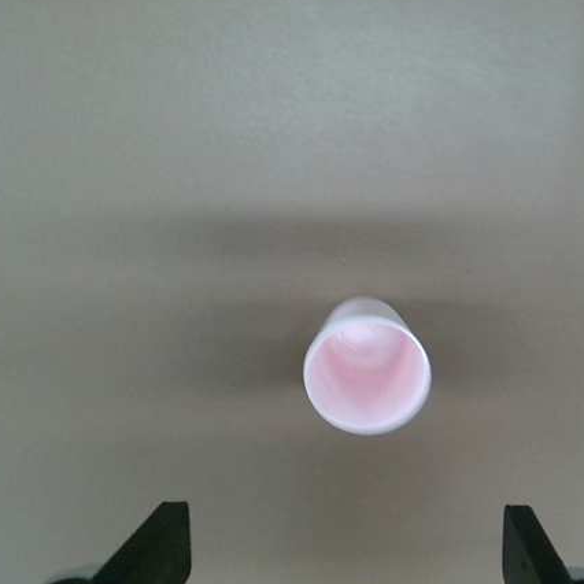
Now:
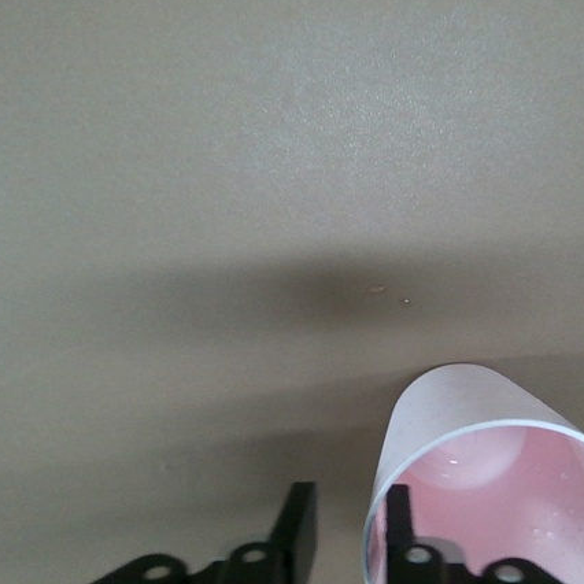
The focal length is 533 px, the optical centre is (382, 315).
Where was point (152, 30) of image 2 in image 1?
[224, 100]
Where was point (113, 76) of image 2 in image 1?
[199, 121]
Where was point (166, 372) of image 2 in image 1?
[208, 285]
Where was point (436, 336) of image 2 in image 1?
[359, 283]
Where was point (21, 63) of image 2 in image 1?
[150, 108]
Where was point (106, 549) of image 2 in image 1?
[160, 380]
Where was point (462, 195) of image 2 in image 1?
[381, 209]
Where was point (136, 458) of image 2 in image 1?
[184, 331]
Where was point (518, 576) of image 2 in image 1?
on the gripper
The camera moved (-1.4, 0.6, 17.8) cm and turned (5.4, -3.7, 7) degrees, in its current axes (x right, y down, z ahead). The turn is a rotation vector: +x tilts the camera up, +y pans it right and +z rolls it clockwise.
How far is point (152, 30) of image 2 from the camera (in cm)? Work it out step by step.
In image 1: (224, 100)
Lens distortion: small
Without the rotation = (224, 100) rotated by (-5.4, 3.7, -7) degrees = (244, 177)
Parallax in y = 177 - 30 = 147 px
Pixels from centre = 177 - 315 = -138 px
Depth = (focal length * move down - pixels from centre * move ahead) / parallax = (533 * 0.6 - (-138) * 17.8) / 147 = (319.8 - (-2456.4)) / 147 = 2776.2 / 147 = 18.9 cm
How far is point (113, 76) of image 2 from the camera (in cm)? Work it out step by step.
In image 1: (199, 121)
Lens distortion: small
Without the rotation = (199, 121) rotated by (-5.4, 3.7, -7) degrees = (223, 200)
Parallax in y = 200 - 76 = 124 px
Pixels from centre = 200 - 315 = -115 px
Depth = (focal length * move down - pixels from centre * move ahead) / parallax = (533 * 0.6 - (-115) * 17.8) / 124 = (319.8 - (-2047)) / 124 = 2366.8 / 124 = 19.1 cm
